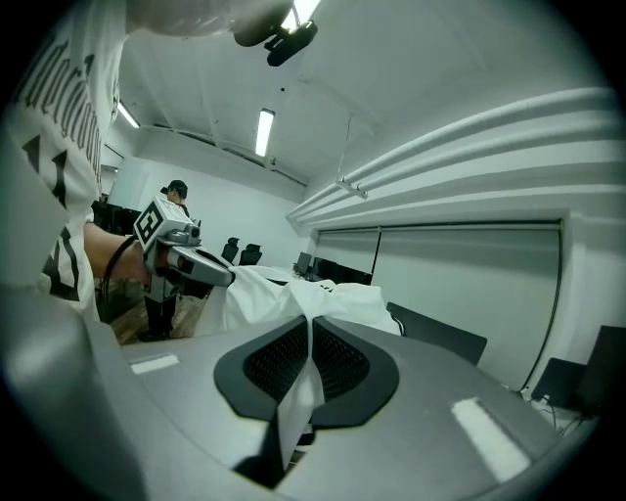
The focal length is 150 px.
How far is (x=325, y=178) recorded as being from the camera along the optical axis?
2.871 m

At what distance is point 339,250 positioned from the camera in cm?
242.5

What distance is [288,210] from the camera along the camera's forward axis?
3.749 meters

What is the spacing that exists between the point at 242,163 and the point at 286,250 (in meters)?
2.470

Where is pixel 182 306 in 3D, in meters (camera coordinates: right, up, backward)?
(-1.957, -0.879, -1.686)

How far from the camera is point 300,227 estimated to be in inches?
153.71

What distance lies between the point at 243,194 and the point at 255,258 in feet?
5.392

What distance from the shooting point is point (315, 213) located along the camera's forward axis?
2888 millimetres

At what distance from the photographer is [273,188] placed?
357.3 cm

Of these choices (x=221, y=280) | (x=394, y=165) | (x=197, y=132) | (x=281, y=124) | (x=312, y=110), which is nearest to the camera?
(x=221, y=280)

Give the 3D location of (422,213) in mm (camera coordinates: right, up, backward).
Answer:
(939, 295, -1103)

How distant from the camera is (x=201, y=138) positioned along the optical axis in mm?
2617

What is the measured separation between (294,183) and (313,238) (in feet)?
5.818

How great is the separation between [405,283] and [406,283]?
1.1cm

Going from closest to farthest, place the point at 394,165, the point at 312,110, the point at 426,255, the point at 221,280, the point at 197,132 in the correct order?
1. the point at 221,280
2. the point at 426,255
3. the point at 394,165
4. the point at 312,110
5. the point at 197,132

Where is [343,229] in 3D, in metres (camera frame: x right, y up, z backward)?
(0.503, 0.308, -2.446)

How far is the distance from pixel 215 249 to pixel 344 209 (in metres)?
2.862

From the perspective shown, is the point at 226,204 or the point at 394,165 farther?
the point at 226,204

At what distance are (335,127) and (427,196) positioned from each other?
1.756 m

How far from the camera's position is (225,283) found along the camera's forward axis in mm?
179

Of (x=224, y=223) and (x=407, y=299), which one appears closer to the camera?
(x=407, y=299)

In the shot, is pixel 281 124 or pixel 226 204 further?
pixel 226 204

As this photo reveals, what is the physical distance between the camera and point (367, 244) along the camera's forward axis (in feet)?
6.234
